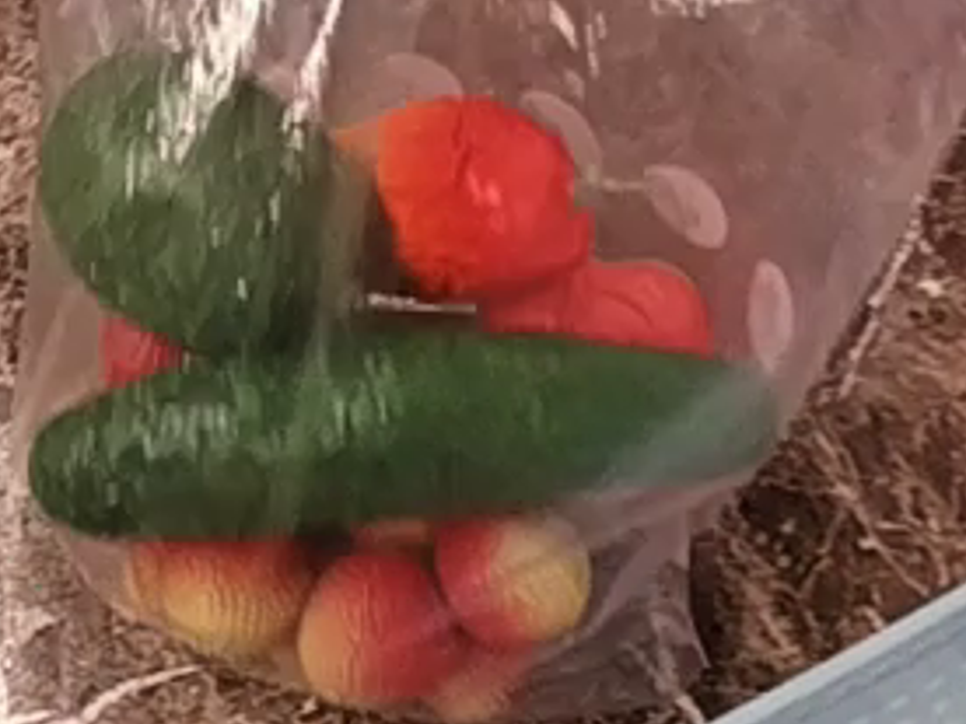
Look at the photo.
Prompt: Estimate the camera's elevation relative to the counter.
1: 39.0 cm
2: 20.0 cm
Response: 1

